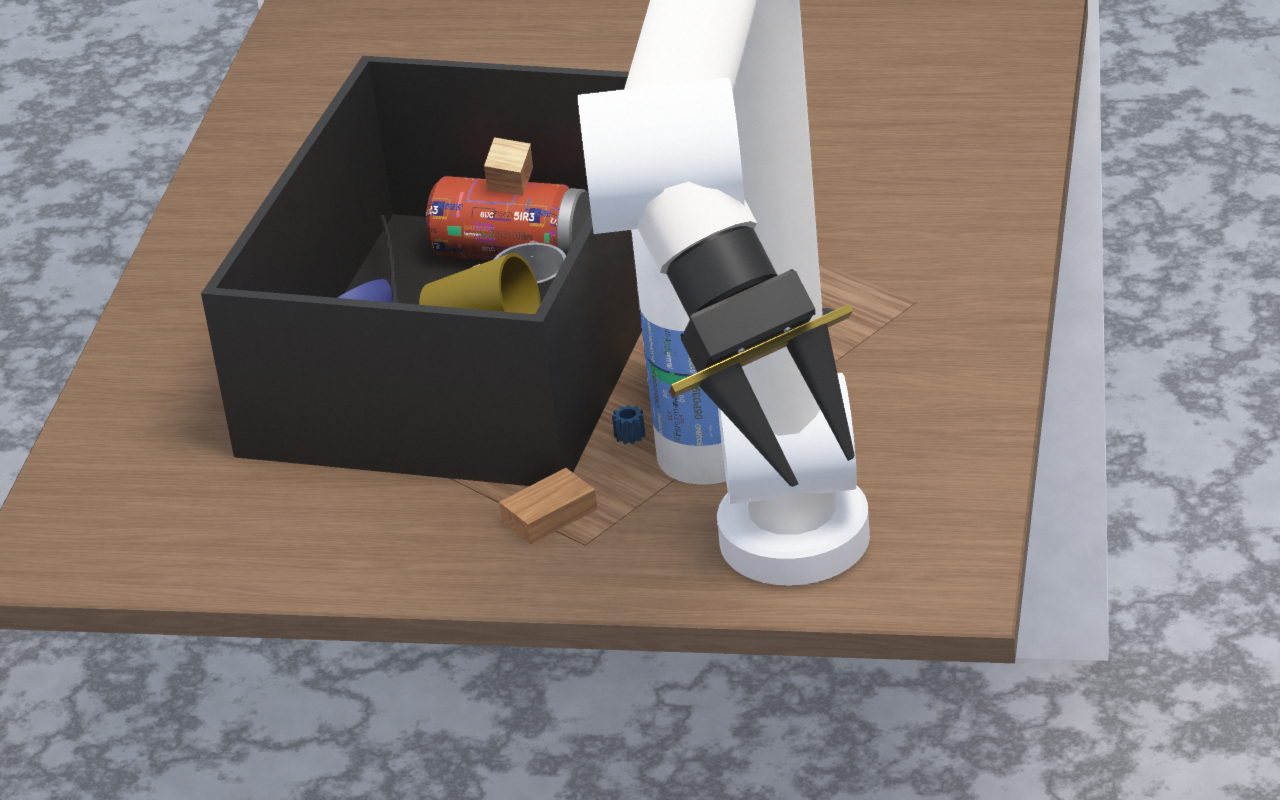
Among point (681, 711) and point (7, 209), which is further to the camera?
point (7, 209)

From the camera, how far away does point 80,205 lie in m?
4.989

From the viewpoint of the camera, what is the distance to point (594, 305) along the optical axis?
9.301 feet

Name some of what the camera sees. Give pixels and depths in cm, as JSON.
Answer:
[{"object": "jar", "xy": [501, 217], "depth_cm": 304.1}, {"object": "block", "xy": [548, 505], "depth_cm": 274.8}]

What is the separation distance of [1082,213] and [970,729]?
2.124ft

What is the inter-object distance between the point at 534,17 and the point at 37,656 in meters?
1.145

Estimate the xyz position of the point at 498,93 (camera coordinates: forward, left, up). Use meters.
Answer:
(3.063, 0.130, 0.281)

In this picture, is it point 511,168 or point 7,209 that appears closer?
point 511,168

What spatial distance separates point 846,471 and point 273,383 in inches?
20.35

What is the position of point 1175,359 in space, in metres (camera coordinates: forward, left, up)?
(4.404, -0.706, 0.053)

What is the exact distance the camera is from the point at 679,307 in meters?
2.686

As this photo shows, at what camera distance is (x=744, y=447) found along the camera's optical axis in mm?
2607

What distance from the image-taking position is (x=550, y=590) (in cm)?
269.1

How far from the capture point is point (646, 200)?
218.0cm

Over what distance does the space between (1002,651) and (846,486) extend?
17.8 centimetres

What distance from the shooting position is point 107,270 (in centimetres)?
483.2

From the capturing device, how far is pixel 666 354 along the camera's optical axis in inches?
107.07

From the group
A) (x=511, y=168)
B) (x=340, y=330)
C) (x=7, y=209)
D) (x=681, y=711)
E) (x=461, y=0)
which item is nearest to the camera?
(x=340, y=330)
